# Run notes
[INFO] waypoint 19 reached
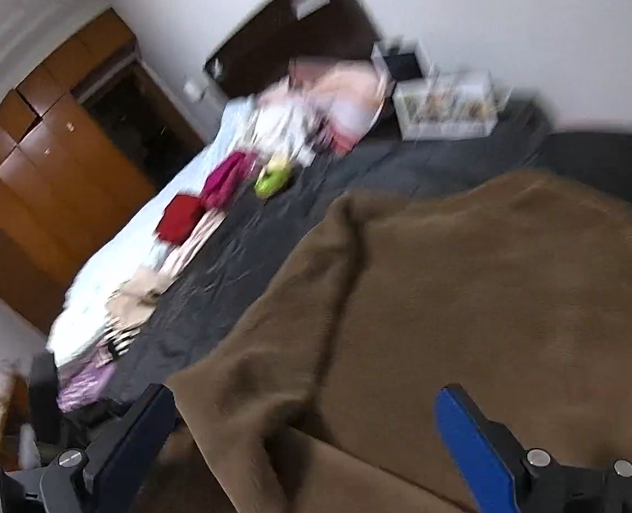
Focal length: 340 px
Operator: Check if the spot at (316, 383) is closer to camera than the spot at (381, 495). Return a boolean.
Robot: false
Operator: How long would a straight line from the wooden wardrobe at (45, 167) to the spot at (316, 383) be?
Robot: 12.2 feet or so.
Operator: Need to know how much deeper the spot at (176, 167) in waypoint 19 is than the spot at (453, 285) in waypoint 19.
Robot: Just about 12.8 feet.
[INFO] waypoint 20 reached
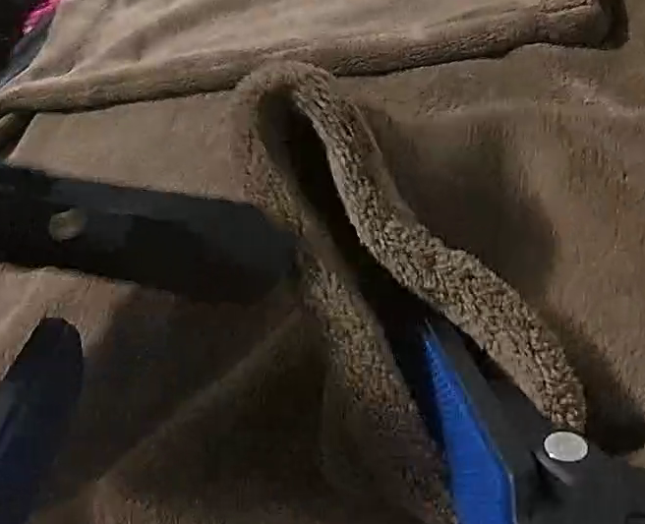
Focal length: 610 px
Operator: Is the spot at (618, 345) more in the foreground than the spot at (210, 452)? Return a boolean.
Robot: true
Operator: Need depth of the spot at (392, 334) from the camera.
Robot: Its depth is about 0.4 feet.
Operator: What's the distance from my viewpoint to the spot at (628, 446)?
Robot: Depth: 0.4 feet.
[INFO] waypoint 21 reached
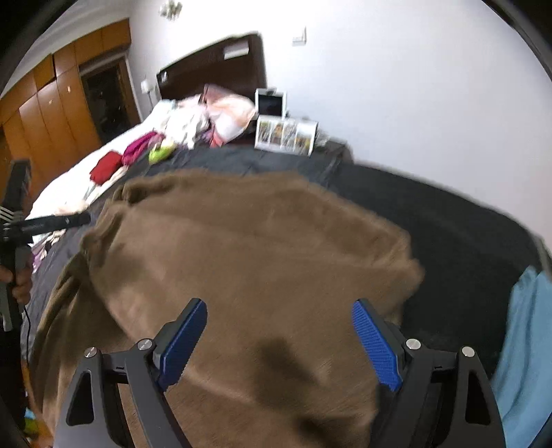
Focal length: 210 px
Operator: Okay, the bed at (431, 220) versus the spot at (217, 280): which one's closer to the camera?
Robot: It looks like the spot at (217, 280) is nearer.
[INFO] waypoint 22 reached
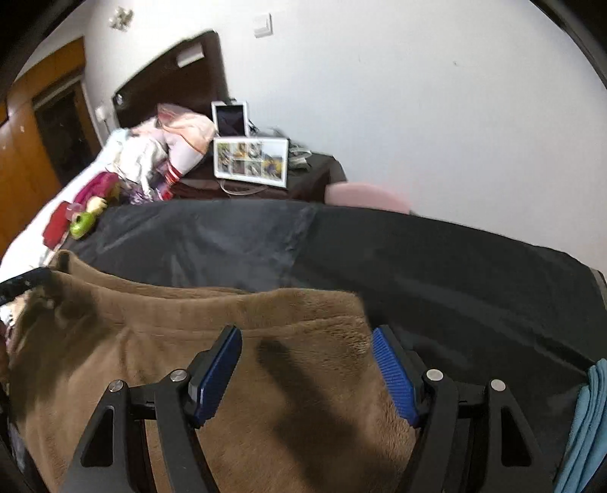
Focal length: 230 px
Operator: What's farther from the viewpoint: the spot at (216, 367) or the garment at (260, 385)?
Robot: The garment at (260, 385), by depth.
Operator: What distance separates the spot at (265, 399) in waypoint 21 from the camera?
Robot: That's 0.4 feet.
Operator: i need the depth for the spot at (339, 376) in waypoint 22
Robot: Roughly 0.4 feet.
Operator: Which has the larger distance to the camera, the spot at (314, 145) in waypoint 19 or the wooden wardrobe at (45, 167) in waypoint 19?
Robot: The wooden wardrobe at (45, 167) in waypoint 19 is further.
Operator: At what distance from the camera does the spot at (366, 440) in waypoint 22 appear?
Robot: 0.3 feet from the camera.
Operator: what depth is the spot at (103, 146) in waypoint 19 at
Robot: Maybe 9.4 feet.
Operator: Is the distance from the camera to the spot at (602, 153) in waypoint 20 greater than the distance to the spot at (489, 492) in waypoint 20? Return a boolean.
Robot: true
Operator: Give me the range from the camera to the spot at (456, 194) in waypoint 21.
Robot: I'd estimate 1.1 feet.
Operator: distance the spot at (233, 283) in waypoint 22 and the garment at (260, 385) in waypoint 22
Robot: Estimated: 0.4 feet.
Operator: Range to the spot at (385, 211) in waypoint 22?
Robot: Roughly 0.9 feet from the viewpoint.
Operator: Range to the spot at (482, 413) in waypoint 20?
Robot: The spot at (482, 413) in waypoint 20 sits about 0.3 feet away.
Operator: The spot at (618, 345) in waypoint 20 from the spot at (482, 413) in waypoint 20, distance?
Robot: The distance is about 0.2 feet.
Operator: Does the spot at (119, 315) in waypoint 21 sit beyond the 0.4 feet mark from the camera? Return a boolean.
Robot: true
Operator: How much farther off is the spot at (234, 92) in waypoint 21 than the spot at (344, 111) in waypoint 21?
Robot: Something like 0.9 feet.
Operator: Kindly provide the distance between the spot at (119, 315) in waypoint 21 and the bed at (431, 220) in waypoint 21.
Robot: ~1.5 feet
